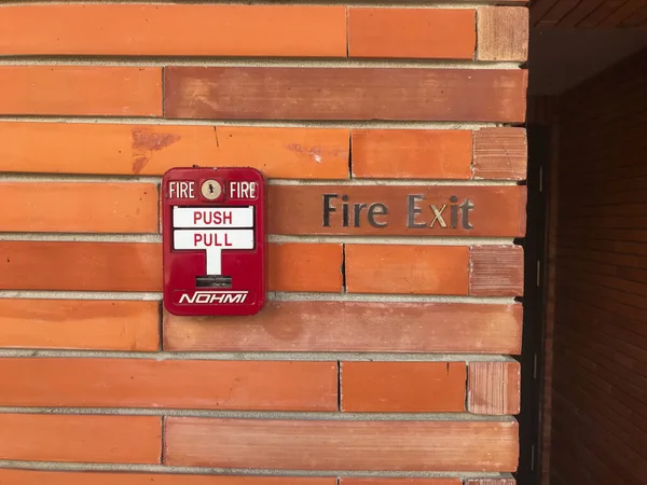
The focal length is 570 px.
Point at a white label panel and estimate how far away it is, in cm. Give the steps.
Location: (212, 217)
Opposite edges: (173, 217), (252, 217)
Apparent size = 252 - 173 = 79 px
True size ≈ 6.4 cm
Distance = focal length × true size / apparent size = 570 × 6.4 / 79 = 46.2 cm
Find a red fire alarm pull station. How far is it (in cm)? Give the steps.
Location: (214, 240)
Opposite edges: (212, 168), (215, 315)
Apparent size = √((215 - 212)² + (315 - 168)²) = 147 px
True size ≈ 11.8 cm
Distance = focal length × true size / apparent size = 570 × 11.8 / 147 = 45.8 cm
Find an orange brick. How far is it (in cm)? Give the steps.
Location: (345, 92)
Opposite edges: (164, 92), (523, 95)
Apparent size = √((523 - 164)² + (95 - 92)²) = 359 px
True size ≈ 29.7 cm
Distance = focal length × true size / apparent size = 570 × 29.7 / 359 = 47.2 cm
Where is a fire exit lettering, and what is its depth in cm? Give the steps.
Location: (413, 210)
Opposite edges: (322, 211), (470, 213)
Apparent size = √((470 - 322)² + (213 - 211)²) = 148 px
True size ≈ 12.3 cm
Distance = focal length × true size / apparent size = 570 × 12.3 / 148 = 47.4 cm
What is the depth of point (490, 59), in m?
0.472
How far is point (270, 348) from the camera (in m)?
0.484
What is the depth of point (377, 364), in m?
0.482
